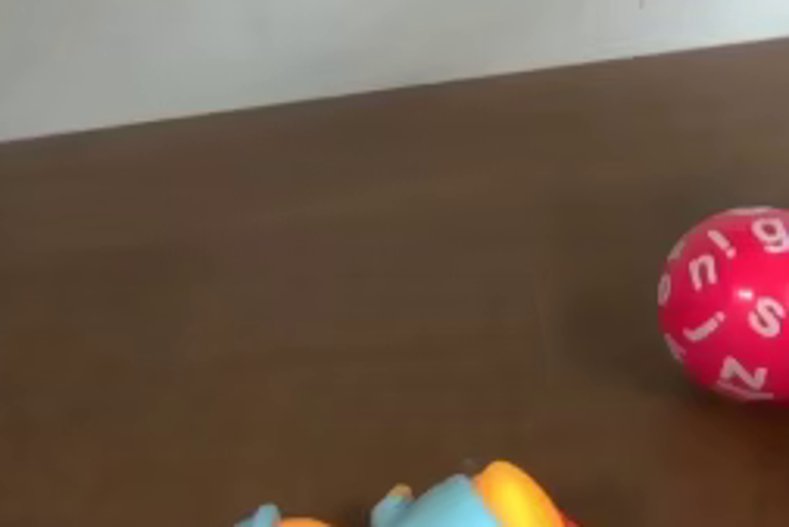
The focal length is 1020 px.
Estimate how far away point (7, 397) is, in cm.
41.5
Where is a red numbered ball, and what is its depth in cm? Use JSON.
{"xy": [759, 282], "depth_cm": 31.9}
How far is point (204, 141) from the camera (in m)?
0.600
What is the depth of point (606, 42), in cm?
61.1
